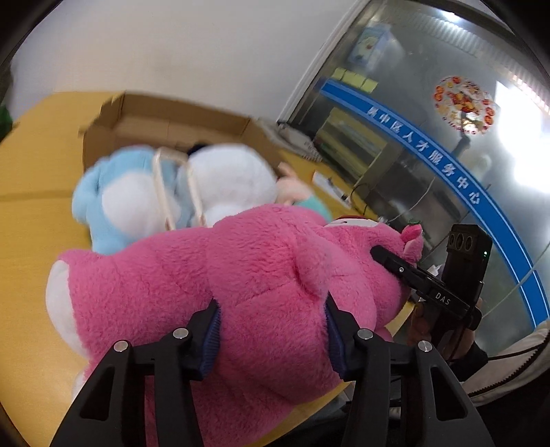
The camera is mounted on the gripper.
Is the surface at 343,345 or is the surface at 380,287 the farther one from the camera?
the surface at 380,287
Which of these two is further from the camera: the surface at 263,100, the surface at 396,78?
the surface at 263,100
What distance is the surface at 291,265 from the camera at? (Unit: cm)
10.6 centimeters
